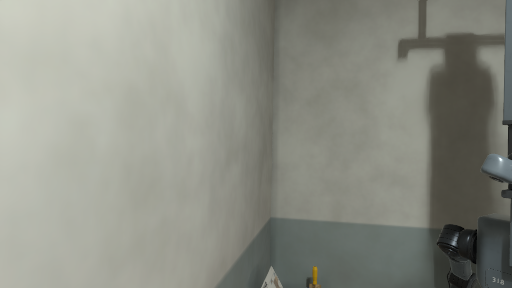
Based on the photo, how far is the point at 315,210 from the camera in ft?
6.670

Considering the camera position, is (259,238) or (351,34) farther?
(351,34)

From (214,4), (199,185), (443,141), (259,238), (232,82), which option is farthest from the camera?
(443,141)

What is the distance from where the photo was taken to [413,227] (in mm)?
1911

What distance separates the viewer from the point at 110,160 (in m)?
0.536

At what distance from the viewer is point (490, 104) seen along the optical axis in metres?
1.827

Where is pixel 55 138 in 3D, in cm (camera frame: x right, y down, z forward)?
(-26.3, -0.7, 42.7)

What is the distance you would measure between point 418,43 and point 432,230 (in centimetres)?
109.1

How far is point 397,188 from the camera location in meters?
1.931

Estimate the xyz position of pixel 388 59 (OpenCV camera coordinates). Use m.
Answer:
(0.789, -0.503, 1.943)

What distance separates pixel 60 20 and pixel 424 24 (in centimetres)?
199.6

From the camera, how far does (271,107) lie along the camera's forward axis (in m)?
2.039

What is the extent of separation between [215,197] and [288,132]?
1106mm

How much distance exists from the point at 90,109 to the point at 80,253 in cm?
21.2

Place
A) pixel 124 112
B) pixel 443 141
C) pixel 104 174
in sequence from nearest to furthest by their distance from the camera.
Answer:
pixel 104 174, pixel 124 112, pixel 443 141

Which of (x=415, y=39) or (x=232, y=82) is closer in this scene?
(x=232, y=82)

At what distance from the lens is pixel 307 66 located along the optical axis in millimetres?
2046

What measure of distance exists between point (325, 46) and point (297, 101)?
0.378 m

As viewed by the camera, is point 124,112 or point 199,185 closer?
point 124,112

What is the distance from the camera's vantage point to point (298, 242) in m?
2.055

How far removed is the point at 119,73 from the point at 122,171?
16.8cm

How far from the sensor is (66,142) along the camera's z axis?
445 mm

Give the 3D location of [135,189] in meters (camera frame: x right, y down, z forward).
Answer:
(-0.225, 0.085, 0.608)
